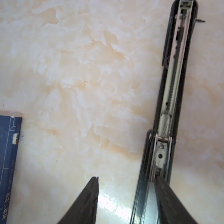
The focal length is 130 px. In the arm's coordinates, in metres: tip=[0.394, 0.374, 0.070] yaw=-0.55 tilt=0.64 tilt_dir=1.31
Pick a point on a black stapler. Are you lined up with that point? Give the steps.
Black stapler: pixel (171, 92)
Where the gripper would land if it went straight down: (134, 164)
Error right in the image: about 0.042 m
Error up in the image: about 0.071 m
Image right, in the arm's axes = (cos(yaw), sin(yaw)) = (cos(-0.55), sin(-0.55)) = (0.853, -0.523)
Image up, in the arm's axes = (-sin(yaw), cos(yaw)) = (0.523, 0.853)
Move = error right * image right + error up * image up = 0.042 * (0.853, -0.523) + 0.071 * (0.523, 0.853) = (0.073, 0.039) m
New position = tip + move = (0.394, 0.374) + (0.073, 0.039) = (0.467, 0.413) m
Distance to move = sqrt(0.073^2 + 0.039^2) = 0.083 m
Lined up (within 0.02 m)? 0.083 >= 0.02, so no
